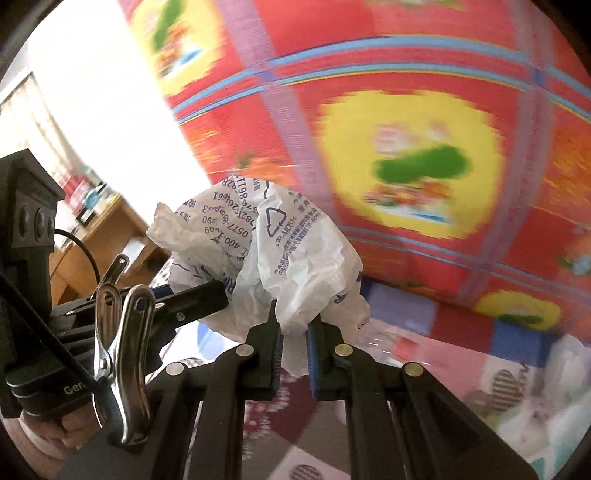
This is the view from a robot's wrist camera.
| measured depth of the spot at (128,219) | 121.9 cm |
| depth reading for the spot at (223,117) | 15.3 cm |
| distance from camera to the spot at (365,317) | 11.5 cm |
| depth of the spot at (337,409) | 15.8 cm |
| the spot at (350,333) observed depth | 11.7 cm |
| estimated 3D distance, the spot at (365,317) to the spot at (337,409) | 11.2 cm |
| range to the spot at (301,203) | 11.2 cm |
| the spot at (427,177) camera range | 11.0 cm |
